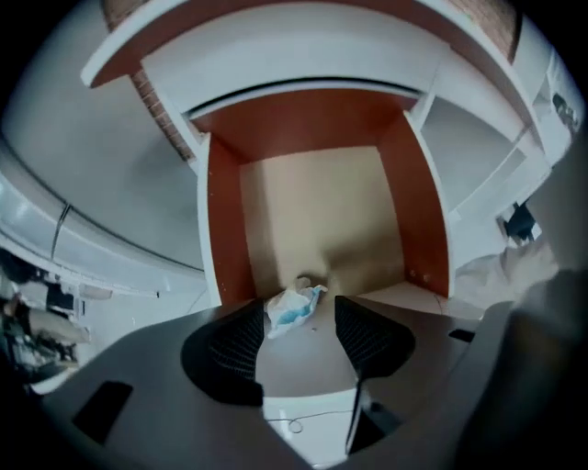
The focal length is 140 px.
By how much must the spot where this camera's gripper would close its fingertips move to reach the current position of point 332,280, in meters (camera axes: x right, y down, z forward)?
(0.058, 0.032, 0.127)

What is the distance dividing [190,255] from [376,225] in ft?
2.084

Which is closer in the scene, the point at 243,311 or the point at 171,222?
the point at 243,311

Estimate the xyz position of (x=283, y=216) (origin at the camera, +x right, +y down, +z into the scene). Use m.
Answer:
(-0.022, -0.030, 0.247)

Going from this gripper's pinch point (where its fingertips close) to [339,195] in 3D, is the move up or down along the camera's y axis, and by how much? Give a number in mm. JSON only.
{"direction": "up", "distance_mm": 122}

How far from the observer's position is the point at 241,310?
6.7cm

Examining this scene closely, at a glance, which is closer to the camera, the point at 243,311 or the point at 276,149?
the point at 243,311

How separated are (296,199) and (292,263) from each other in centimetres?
11.6

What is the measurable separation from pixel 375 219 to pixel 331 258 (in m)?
0.112

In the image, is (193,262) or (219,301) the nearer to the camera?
(219,301)

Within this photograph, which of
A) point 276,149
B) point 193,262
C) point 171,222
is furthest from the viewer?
point 193,262

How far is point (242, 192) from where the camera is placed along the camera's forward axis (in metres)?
0.252

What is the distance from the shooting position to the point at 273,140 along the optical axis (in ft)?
0.698

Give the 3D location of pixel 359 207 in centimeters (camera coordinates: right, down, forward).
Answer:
(11.9, -4.9, 24.2)

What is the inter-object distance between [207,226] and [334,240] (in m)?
0.199

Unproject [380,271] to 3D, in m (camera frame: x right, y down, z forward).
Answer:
(0.161, 0.073, 0.234)

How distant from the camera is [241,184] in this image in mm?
253

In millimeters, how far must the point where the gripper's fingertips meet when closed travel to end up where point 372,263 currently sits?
185

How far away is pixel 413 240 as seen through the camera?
19.8 cm

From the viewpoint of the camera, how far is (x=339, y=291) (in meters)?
0.235

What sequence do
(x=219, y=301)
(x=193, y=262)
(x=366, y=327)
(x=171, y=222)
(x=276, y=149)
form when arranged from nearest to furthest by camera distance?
(x=366, y=327), (x=219, y=301), (x=276, y=149), (x=171, y=222), (x=193, y=262)

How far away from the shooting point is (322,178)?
24.8cm

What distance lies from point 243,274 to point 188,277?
463 millimetres

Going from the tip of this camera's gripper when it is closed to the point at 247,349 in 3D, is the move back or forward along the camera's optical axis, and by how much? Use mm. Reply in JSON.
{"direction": "back", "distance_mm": 42}

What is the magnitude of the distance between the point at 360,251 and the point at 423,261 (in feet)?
0.362

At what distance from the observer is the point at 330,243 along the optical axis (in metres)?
0.241

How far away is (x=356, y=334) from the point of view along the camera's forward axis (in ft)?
0.217
